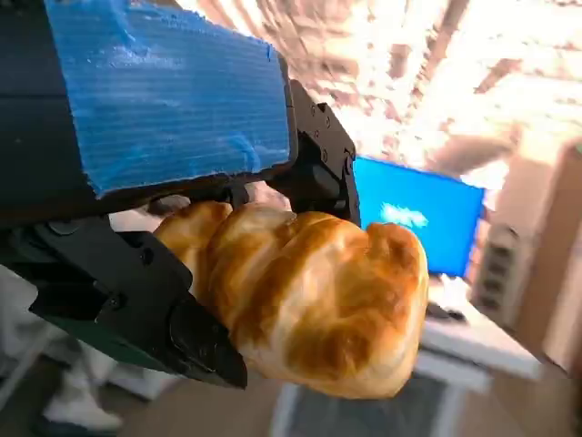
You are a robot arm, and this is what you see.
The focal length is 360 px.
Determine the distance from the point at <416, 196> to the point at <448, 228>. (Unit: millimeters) 152 millimeters.
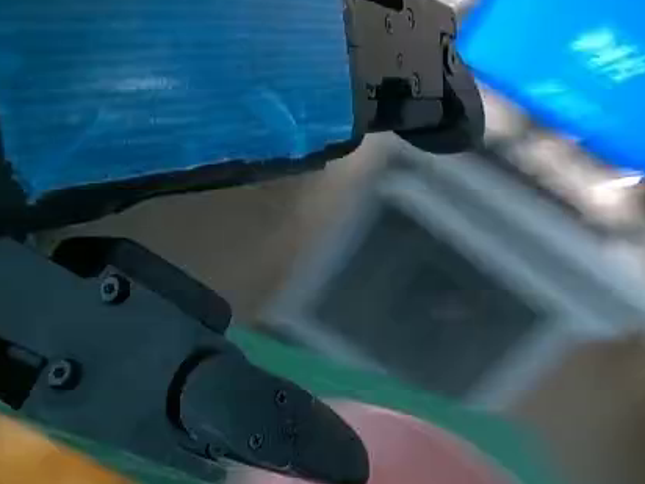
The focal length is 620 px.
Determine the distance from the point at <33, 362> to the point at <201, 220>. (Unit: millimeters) 1746 millimeters.
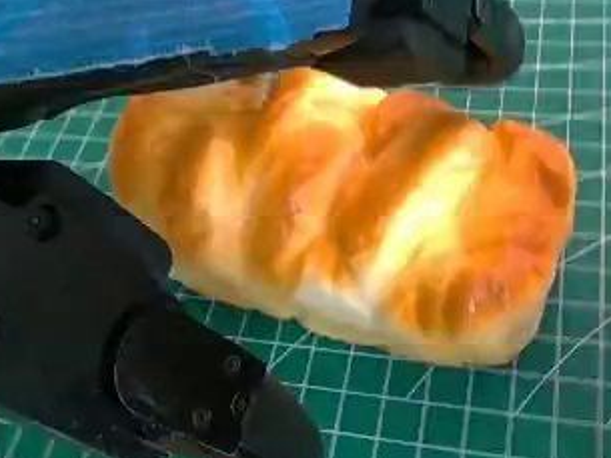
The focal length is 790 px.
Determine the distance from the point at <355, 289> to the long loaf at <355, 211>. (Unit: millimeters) 17 millimeters.
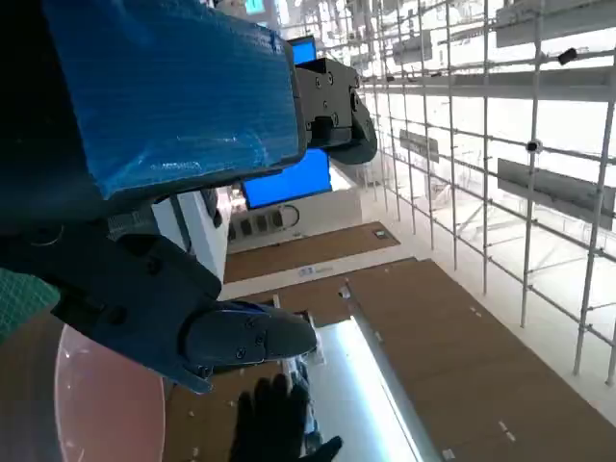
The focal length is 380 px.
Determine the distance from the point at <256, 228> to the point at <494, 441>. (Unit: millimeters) 3272 millimeters.
